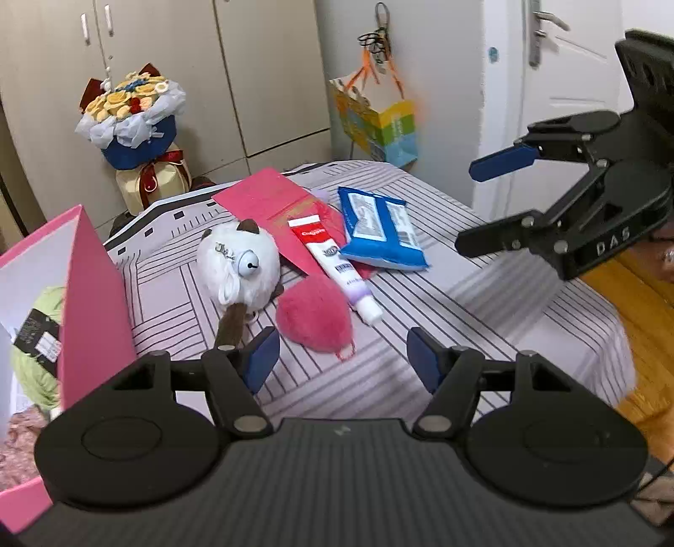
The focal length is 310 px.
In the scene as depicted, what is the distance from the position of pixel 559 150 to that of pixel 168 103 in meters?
0.704

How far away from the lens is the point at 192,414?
0.192 ft

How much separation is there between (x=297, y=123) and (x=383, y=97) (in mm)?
442

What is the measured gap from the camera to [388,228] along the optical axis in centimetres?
30.2

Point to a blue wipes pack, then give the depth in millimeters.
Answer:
[379,229], 290 millimeters

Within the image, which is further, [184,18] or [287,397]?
[184,18]

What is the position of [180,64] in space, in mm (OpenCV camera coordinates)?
(-464, -567, 694)

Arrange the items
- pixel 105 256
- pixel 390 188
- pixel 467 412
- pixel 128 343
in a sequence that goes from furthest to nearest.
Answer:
pixel 390 188 > pixel 105 256 > pixel 128 343 > pixel 467 412

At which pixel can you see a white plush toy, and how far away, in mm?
(240, 265), 224 mm

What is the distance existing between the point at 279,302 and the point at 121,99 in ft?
2.021

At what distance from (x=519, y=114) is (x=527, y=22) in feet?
0.787

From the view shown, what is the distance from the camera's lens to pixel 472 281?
0.907ft

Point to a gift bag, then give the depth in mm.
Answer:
(375, 122), 694 mm

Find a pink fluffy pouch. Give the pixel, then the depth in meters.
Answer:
(314,318), 0.219 meters

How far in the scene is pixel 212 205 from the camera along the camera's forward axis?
442mm

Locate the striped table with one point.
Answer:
[421, 320]

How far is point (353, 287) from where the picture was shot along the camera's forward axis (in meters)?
0.255

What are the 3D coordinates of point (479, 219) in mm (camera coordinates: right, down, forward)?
(168, -50, 353)

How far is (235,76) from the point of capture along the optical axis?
816mm

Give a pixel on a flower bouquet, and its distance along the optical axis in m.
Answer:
(131,122), 0.498 m

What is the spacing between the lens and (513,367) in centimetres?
8.5

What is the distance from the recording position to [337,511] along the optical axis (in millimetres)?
35

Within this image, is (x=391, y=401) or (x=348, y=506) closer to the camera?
(x=348, y=506)
